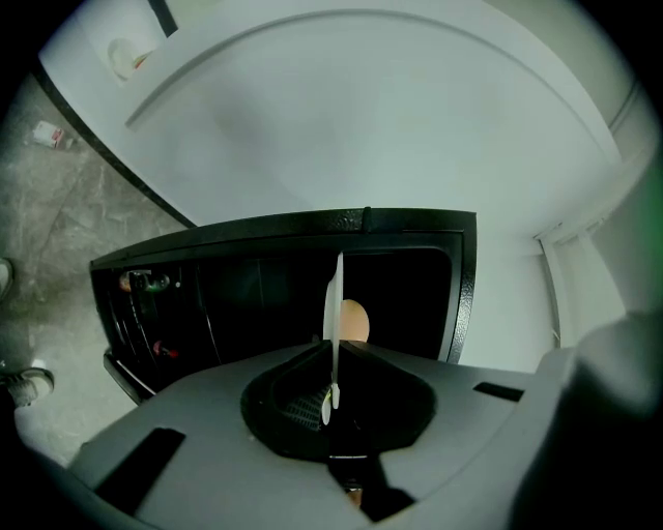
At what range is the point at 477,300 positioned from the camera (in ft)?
2.570

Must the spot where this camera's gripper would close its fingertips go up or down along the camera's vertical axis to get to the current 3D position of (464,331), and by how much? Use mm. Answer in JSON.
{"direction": "down", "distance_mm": 25}

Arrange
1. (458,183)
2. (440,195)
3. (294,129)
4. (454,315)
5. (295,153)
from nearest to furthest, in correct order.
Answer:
1. (454,315)
2. (294,129)
3. (295,153)
4. (458,183)
5. (440,195)

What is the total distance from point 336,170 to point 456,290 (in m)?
0.527

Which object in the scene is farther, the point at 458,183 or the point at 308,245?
the point at 458,183

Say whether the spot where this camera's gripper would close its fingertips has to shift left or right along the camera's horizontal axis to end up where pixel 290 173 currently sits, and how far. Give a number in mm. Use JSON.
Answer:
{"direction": "left", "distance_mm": 163}

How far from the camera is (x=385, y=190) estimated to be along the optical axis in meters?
0.589

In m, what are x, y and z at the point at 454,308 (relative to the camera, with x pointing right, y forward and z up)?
(0.125, 0.136, -0.047)

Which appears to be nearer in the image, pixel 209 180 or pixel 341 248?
pixel 341 248

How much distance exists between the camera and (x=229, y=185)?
0.512 meters

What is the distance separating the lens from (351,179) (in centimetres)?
54.0

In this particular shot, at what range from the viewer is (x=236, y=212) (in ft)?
2.061

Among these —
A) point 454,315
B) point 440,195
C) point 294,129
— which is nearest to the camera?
point 454,315

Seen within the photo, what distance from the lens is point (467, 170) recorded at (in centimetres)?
44.0

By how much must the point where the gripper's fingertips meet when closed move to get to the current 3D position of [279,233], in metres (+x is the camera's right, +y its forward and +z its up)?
(-0.060, 0.032, 0.082)

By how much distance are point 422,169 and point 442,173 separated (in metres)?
0.095

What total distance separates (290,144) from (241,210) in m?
0.373

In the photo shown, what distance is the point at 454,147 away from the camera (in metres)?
0.372

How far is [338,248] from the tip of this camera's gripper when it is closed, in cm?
7.3

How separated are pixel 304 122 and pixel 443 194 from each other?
62.0 cm

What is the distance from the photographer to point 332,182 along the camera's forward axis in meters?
0.552

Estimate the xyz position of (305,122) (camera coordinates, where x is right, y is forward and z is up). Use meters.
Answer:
(-0.083, 0.354, 0.406)

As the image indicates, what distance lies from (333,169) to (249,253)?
482 mm

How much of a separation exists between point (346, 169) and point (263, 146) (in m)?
0.288

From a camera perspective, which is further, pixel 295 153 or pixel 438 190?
pixel 438 190

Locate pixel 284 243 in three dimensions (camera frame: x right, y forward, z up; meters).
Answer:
(-0.047, 0.144, 0.019)

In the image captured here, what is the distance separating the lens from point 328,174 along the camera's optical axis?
51.8cm
